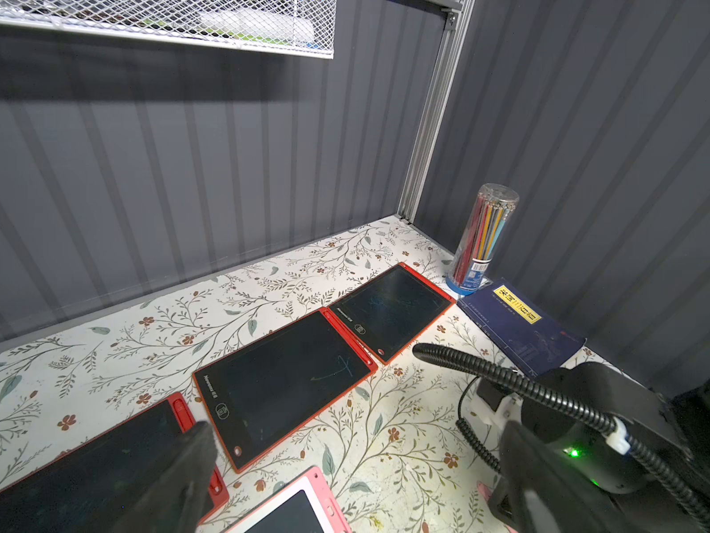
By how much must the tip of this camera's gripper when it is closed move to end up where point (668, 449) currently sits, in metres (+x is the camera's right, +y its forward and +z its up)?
(0.183, 0.078, -0.050)

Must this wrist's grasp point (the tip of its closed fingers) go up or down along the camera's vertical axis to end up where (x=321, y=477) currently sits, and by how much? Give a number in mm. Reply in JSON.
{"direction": "down", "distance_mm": 171}

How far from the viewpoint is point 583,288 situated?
58.7cm

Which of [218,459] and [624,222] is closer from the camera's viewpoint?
[218,459]

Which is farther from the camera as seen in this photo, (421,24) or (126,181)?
(421,24)

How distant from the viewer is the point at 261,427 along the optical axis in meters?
0.362

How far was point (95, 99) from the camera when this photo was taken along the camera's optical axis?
352mm

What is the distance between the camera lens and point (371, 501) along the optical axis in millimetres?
329

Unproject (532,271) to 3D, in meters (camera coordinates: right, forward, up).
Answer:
(0.391, 0.656, -0.011)

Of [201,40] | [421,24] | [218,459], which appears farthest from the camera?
[421,24]

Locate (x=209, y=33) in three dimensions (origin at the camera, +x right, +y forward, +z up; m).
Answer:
(-0.154, 0.315, 0.230)

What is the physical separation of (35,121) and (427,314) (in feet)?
1.920

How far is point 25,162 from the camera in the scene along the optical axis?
0.342 meters

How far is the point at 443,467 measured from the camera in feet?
1.198

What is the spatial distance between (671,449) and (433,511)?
24.1cm

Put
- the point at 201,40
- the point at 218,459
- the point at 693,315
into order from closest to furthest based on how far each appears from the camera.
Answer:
the point at 201,40 → the point at 218,459 → the point at 693,315

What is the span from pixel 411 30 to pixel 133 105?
0.499 meters

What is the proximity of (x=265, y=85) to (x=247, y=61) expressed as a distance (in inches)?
1.53

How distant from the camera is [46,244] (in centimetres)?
39.4

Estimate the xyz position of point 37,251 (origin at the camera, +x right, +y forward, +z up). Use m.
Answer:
(-0.417, 0.392, 0.018)

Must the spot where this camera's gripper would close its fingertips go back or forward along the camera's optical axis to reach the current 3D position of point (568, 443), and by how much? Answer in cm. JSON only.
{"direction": "forward", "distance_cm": 8.9}

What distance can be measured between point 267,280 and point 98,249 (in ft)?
0.816

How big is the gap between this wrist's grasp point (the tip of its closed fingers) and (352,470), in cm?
30.6

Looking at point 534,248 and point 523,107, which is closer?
point 523,107

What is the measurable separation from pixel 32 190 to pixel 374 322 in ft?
1.585

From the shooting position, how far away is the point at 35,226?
14.84 inches

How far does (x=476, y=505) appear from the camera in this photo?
34.0 centimetres
